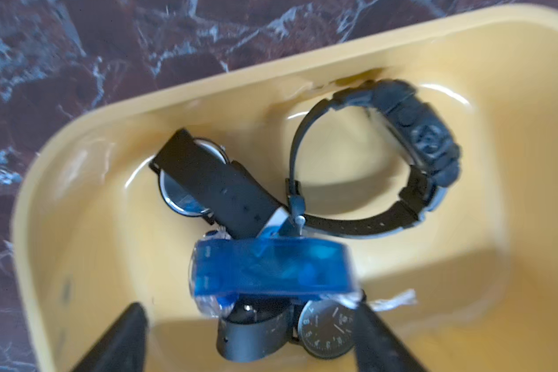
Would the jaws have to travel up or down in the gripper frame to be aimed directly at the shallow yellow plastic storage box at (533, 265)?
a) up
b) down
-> b)
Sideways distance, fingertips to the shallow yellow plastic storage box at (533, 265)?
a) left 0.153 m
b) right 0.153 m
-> b)
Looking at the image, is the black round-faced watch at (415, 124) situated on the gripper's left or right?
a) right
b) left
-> a)
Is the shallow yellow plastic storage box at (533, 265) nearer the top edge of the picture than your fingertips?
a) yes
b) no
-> a)
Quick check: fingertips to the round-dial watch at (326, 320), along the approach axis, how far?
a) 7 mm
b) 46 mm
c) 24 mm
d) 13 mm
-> b)
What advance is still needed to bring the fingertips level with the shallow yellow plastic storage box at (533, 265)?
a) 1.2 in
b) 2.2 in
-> b)
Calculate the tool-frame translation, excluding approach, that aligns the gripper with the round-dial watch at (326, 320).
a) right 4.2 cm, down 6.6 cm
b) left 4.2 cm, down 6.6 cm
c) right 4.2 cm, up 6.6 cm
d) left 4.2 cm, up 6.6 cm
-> a)
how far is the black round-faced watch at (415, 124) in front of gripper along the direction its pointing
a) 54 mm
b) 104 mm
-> a)
